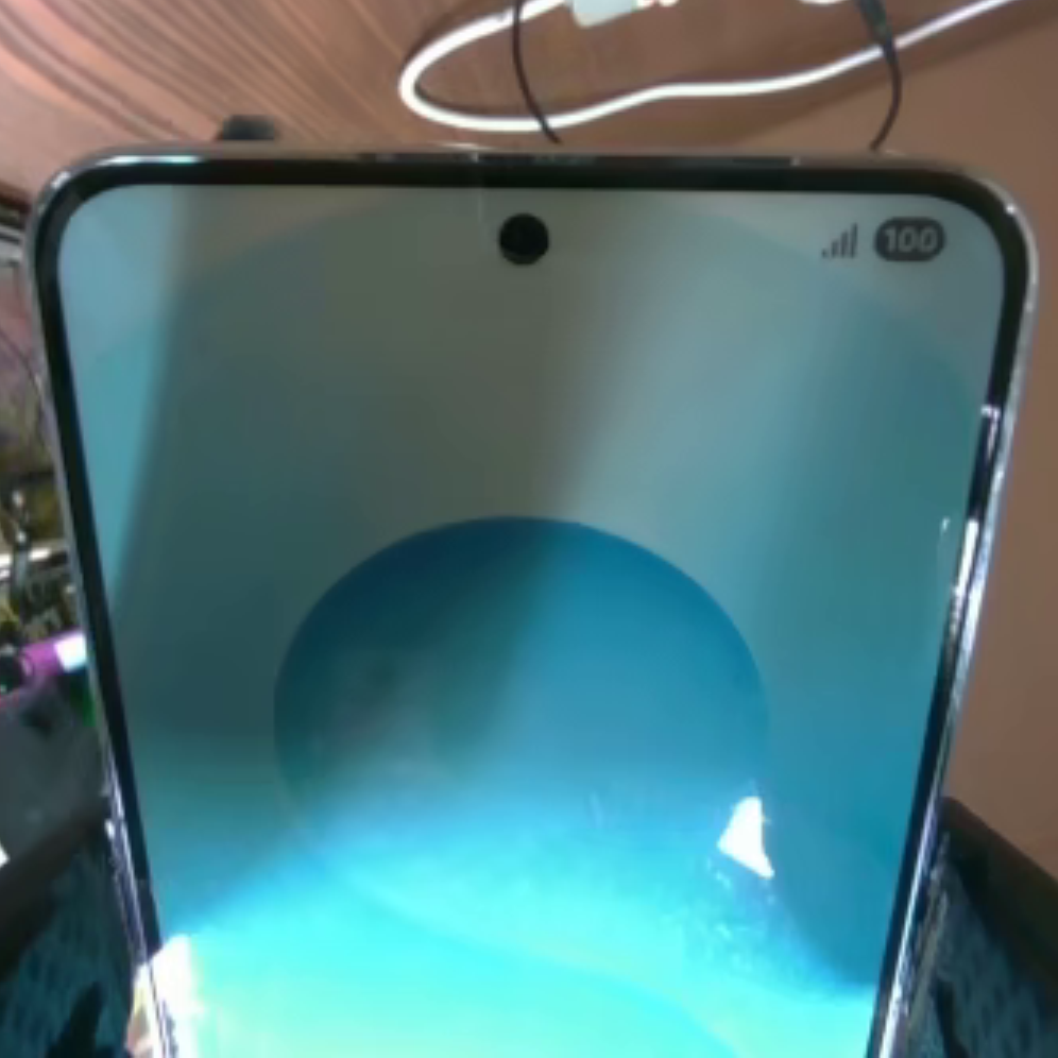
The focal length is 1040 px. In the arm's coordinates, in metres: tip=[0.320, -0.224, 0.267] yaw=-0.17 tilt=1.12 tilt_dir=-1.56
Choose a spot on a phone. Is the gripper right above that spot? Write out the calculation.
Phone: pixel (533, 425)
Where the gripper would land: (520, 852)
Offset right in the picture ≈ 0.013 m
Offset up in the picture ≈ 0.019 m
Picture right, in the arm's axes = (cos(yaw), sin(yaw)) = (cos(-0.17), sin(-0.17)) = (0.986, -0.169)
Picture up, in the arm's axes = (-sin(yaw), cos(yaw)) = (0.169, 0.986)
Move = offset right × picture right + offset up × picture up = 0.013 × (0.986, -0.169) + 0.019 × (0.169, 0.986) = (0.016, 0.017) m
New position = tip + move = (0.320, -0.224) + (0.016, 0.017) = (0.336, -0.207) m
Length of the move = √(0.016² + 0.017²) = 0.023 m
Lined up (within 0.02 m)? 0.023 ≥ 0.02, so no
